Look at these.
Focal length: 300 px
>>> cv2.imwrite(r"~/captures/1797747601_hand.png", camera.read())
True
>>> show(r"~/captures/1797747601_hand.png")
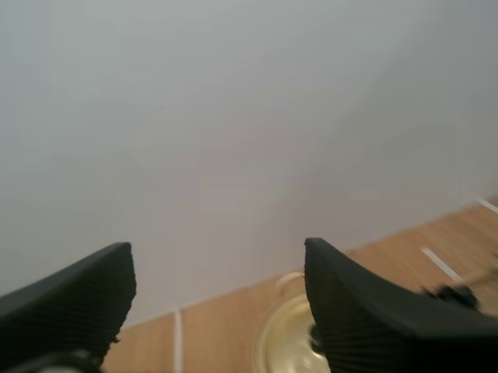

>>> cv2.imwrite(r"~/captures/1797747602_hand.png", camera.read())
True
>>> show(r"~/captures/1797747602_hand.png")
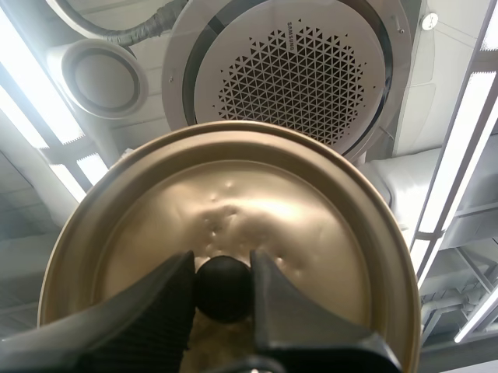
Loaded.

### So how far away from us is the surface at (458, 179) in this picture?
About 1.557 metres.

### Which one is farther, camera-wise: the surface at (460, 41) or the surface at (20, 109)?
The surface at (460, 41).

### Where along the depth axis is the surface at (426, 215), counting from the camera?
About 1.750 metres.

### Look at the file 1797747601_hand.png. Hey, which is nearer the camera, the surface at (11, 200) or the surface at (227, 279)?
The surface at (11, 200).

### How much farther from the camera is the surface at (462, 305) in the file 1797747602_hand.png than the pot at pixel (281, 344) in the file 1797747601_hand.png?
2.742 metres.

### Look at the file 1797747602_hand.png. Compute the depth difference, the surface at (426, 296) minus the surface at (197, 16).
About 2.176 metres.

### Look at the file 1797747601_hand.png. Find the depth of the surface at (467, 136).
About 0.517 metres.

